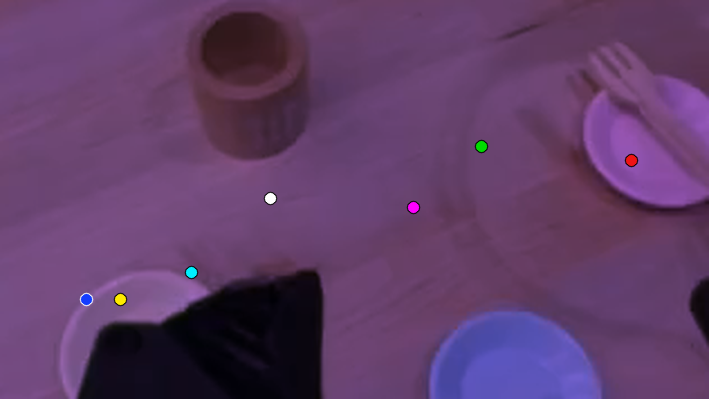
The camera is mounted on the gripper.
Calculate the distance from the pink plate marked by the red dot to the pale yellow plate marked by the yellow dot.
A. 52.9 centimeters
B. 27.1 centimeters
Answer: B
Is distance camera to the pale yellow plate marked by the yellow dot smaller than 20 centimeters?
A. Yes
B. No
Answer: B
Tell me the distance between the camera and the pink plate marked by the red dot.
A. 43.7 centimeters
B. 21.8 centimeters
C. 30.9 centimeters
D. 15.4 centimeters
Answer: A
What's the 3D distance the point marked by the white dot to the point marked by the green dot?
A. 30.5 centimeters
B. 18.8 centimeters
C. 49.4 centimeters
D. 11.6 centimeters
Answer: D
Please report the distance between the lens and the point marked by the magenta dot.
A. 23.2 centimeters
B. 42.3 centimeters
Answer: B
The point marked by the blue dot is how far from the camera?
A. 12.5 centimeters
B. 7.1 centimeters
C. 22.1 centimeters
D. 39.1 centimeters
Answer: D
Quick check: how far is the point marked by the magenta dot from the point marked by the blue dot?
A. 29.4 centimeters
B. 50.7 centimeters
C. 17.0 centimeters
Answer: C
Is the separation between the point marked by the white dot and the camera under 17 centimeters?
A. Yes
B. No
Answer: B
